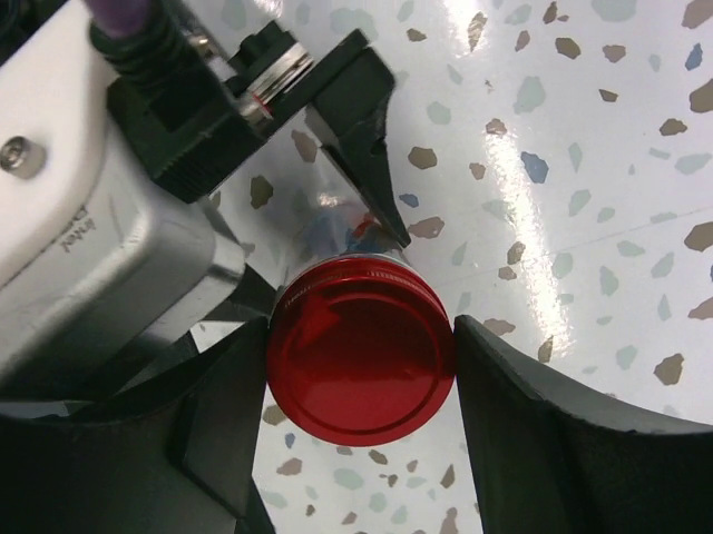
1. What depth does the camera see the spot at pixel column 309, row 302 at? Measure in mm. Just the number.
134
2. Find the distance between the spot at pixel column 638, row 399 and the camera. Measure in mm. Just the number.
255
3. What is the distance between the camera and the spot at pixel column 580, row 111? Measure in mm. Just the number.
227
